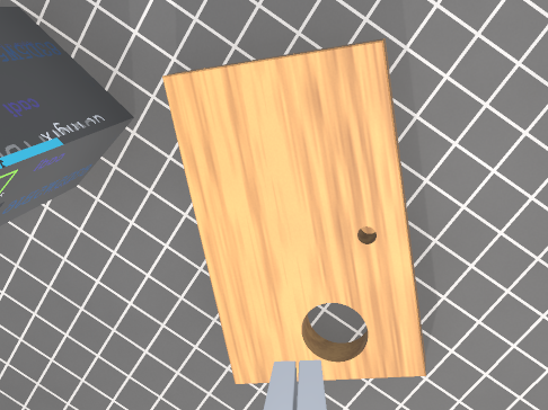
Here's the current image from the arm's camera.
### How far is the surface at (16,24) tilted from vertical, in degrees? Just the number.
0

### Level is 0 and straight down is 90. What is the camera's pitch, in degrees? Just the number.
67

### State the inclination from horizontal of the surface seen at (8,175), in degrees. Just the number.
90

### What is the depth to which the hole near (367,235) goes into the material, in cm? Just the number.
1

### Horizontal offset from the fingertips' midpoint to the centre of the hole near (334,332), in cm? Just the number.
4

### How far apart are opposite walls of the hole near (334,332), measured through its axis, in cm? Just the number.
3

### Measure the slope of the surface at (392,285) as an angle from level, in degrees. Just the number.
0

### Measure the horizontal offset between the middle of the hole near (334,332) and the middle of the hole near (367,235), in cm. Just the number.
4

